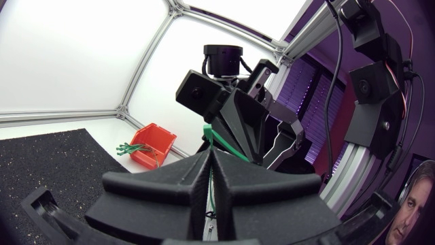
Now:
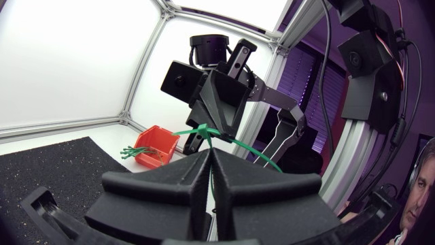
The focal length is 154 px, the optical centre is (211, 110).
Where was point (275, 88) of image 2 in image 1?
[276, 97]
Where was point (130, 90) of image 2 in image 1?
[130, 84]
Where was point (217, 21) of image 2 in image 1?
[224, 24]
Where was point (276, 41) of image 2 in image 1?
[281, 50]
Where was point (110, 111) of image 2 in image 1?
[108, 104]
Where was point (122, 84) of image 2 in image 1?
[123, 78]
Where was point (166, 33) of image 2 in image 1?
[171, 31]
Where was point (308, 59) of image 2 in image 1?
[309, 70]
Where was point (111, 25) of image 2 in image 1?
[118, 17]
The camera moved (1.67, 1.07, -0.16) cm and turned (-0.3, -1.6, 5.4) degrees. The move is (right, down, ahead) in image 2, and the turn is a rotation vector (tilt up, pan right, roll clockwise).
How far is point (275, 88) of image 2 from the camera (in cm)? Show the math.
Same point in image 1: (276, 97)
Lens distortion: too large to triangulate
Depth ≈ 73.2 cm
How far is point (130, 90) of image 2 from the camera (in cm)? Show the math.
Same point in image 1: (130, 84)
Lens distortion: too large to triangulate
Depth ≈ 85.6 cm
